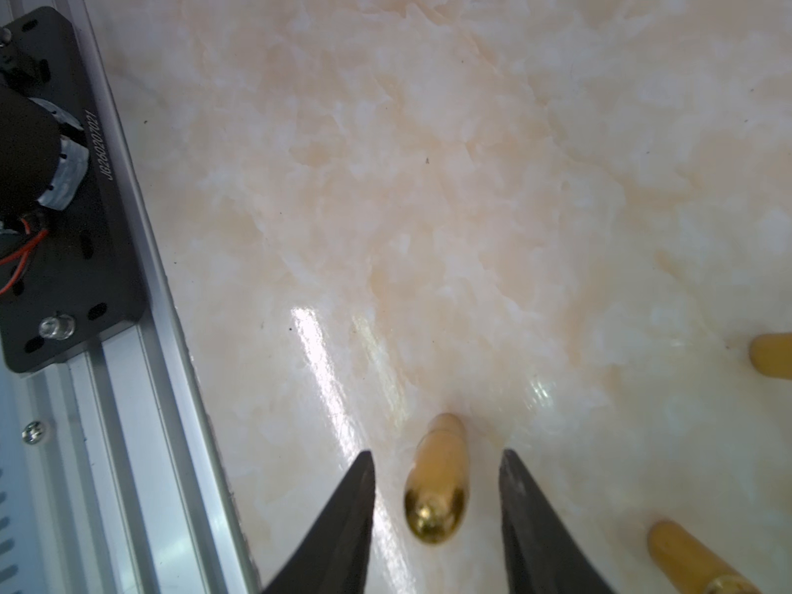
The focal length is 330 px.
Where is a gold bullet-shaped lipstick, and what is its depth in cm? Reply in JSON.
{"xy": [437, 493], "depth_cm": 8.0}
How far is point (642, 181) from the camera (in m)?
0.163
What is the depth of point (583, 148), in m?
0.169
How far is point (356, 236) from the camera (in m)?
0.171
